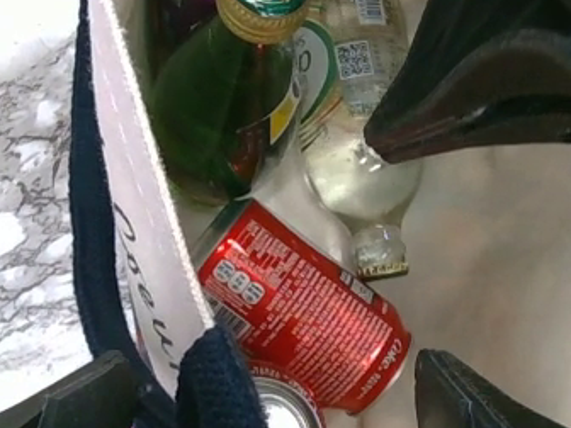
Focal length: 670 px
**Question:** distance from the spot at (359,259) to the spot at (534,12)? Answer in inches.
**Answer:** Close to 7.7 inches.

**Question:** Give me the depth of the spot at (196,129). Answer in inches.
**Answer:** That's 10.7 inches.

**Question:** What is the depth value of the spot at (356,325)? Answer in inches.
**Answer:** Depth: 12.3 inches.

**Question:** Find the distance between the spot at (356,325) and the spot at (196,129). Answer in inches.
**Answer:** They're about 4.6 inches apart.

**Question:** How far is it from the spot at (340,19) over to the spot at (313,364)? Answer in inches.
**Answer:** Somewhere around 6.7 inches.

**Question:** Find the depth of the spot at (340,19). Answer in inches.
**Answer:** Roughly 13.4 inches from the viewpoint.

